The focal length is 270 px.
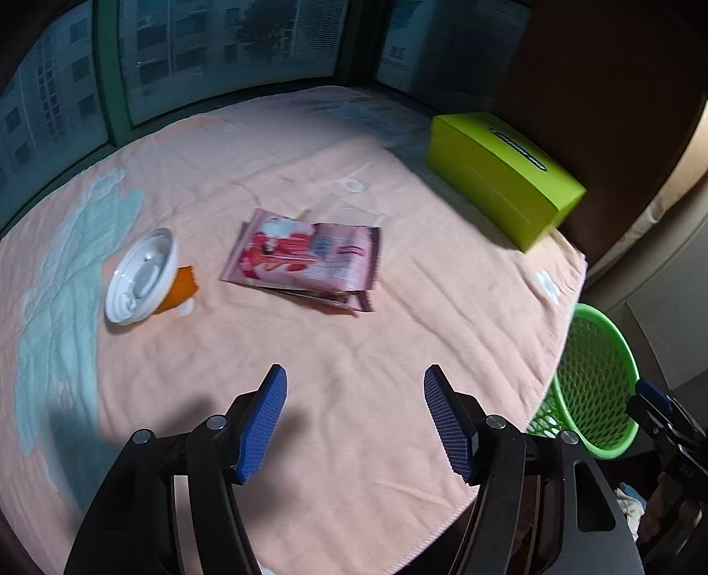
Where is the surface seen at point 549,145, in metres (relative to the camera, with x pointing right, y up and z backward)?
(0.311, 0.246, -0.294)

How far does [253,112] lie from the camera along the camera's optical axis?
0.41 meters

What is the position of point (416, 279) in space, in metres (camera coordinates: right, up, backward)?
(0.058, 0.020, -0.247)

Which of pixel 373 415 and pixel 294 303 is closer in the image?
pixel 373 415

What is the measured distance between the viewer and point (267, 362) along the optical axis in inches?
7.37

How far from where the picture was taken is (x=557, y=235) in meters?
0.33

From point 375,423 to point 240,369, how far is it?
0.337ft

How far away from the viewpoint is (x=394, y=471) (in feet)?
0.52

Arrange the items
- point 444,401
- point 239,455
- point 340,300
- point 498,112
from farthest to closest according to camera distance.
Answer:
point 498,112, point 340,300, point 444,401, point 239,455

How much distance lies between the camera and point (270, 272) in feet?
0.68

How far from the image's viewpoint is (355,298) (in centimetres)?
21.0

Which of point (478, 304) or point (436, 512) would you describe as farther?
point (478, 304)

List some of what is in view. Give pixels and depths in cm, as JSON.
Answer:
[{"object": "pink blanket", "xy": [310, 354], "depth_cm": 19.6}, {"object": "lime-green box", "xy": [505, 177], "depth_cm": 26.5}, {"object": "pink snack wrapper", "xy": [305, 261], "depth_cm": 21.5}, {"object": "white plastic lid", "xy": [140, 277], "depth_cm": 19.4}, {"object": "orange scrap", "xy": [179, 288], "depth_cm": 19.1}]

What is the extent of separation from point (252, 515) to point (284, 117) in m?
0.56

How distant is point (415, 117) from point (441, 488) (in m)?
0.65

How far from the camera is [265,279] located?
0.21 meters

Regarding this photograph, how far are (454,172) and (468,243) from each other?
4.89 inches

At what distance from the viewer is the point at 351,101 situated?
496 mm
